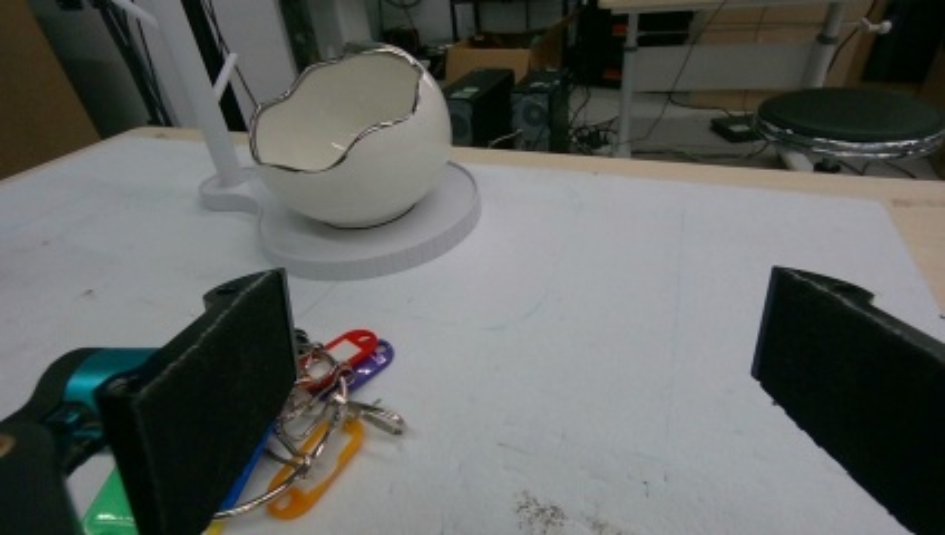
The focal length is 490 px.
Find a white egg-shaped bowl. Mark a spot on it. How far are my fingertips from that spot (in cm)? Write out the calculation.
Where the fingertips would meet: at (511, 295), depth ≈ 11.2 cm
White egg-shaped bowl: at (359, 179), depth ≈ 28.8 cm
Forward = object depth - fingertip depth = 28.8 - 11.2 = 17.6 cm
Right of the fingertips ≈ -7.6 cm
Down from the fingertips ≈ -5.8 cm
Distance = √(forward² + right² + down²) = √(17.6² + (-7.6)² + (-5.8)²) = 20.0 cm
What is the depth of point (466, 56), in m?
2.483
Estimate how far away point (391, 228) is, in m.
0.331
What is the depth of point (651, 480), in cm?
18.4
